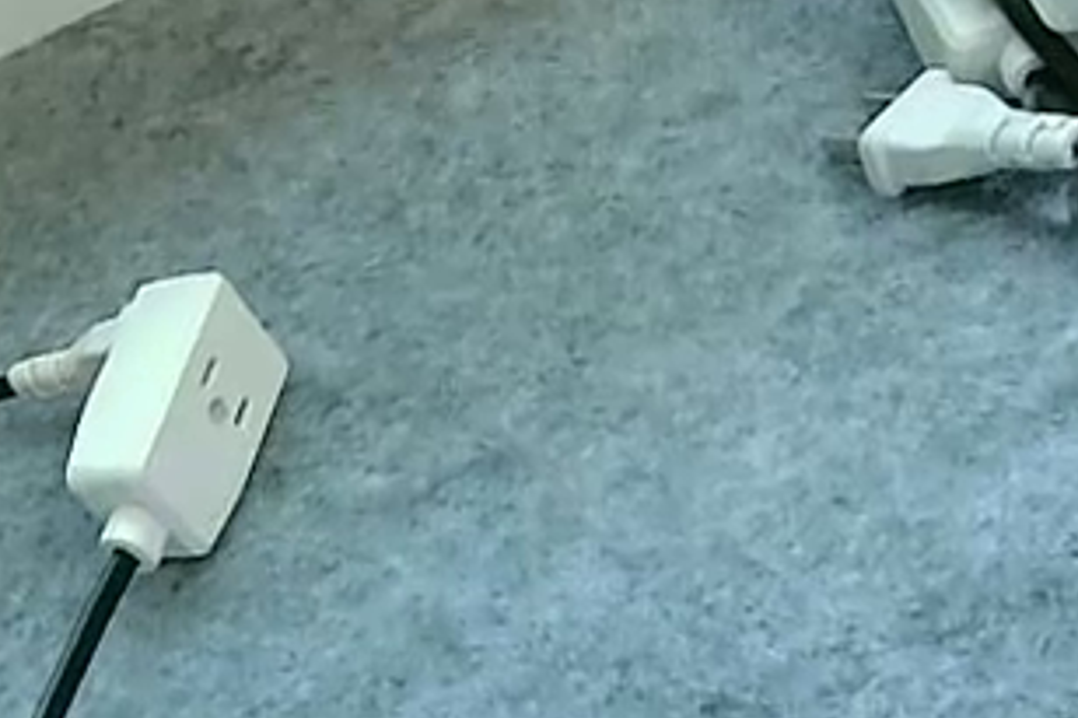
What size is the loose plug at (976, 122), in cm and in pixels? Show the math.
Real span ≈ 4.0 cm
Endpoints: (858, 139), (1052, 112)
Span in pixels = √((1052 − 858)² + (139 − 112)²) = 196 px
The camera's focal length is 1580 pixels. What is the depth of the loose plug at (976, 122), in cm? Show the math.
Distance = focal length × real span ÷ span in pixels = 1580 × 4.0 ÷ 196 = 32.2 cm
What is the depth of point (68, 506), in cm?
36.4
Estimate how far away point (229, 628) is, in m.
0.318
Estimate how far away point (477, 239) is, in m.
0.370
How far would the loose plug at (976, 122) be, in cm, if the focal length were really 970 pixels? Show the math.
Distance = focal length × real span ÷ span in pixels = 970 × 4.0 ÷ 196 = 19.8 cm
